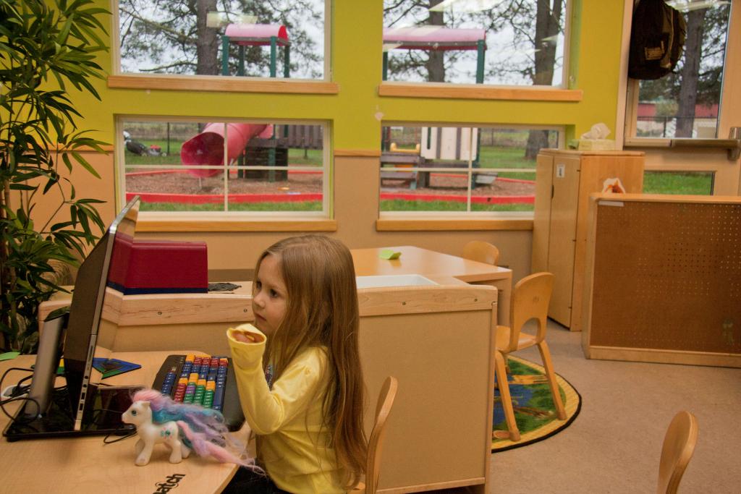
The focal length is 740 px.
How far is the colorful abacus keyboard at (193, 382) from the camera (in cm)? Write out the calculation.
Edge pixels: (156, 376), (229, 376)
Actual size ≈ 17.2 cm
Size in pixels = 229 − 156 = 73 px
Depth = focal length × actual size / size in pixels = 740 × 17.2 / 73 = 174.4 cm
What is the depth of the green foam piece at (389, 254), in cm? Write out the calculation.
Edge pixels: (379, 254), (401, 255)
Actual size ≈ 11.6 cm
Size in pixels = √((401 − 379)² + (255 − 254)²) = 22 px
Depth = focal length × actual size / size in pixels = 740 × 11.6 / 22 = 390.2 cm
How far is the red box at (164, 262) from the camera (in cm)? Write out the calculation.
Edge pixels: (110, 265), (208, 271)
Actual size ≈ 29.3 cm
Size in pixels = √((208 − 110)² + (271 − 265)²) = 98 px
Depth = focal length × actual size / size in pixels = 740 × 29.3 / 98 = 221.2 cm
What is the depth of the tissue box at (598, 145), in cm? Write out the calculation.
Edge pixels: (578, 145), (615, 145)
Actual size ≈ 25.9 cm
Size in pixels = 615 − 578 = 37 px
Depth = focal length × actual size / size in pixels = 740 × 25.9 / 37 = 518.0 cm
